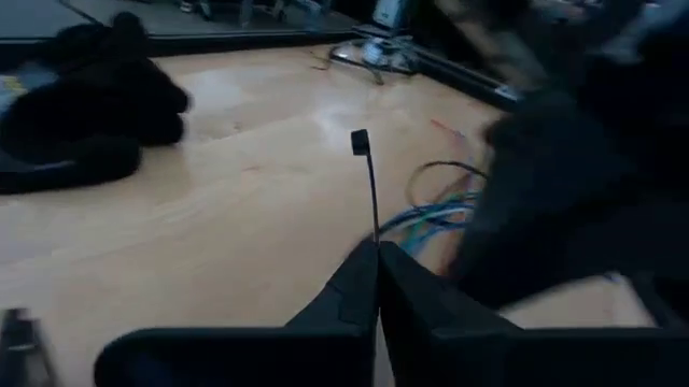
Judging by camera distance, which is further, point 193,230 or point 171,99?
point 171,99

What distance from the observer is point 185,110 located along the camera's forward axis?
24.6cm

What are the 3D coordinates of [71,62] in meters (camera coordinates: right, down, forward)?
(-0.178, -0.086, 0.222)

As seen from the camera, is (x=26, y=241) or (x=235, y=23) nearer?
(x=26, y=241)

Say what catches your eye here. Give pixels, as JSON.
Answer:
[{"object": "ziptie", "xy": [361, 143]}, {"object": "cables", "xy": [432, 219]}]

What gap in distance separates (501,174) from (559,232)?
2.9cm

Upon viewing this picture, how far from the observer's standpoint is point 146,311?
0.15m

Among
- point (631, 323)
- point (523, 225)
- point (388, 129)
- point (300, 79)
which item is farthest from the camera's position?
point (300, 79)

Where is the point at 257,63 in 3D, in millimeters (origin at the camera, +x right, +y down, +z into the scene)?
(-112, -167, 438)

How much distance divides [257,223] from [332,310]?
0.527 feet

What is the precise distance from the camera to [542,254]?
0.11 metres

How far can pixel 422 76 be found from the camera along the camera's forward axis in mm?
587

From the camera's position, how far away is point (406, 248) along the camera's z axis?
0.23 meters

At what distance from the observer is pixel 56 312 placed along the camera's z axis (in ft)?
0.47

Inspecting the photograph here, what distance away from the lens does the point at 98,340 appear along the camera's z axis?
0.457 ft

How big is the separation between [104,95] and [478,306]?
240 mm

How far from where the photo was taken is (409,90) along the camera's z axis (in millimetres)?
510

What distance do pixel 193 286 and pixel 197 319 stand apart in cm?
1.9
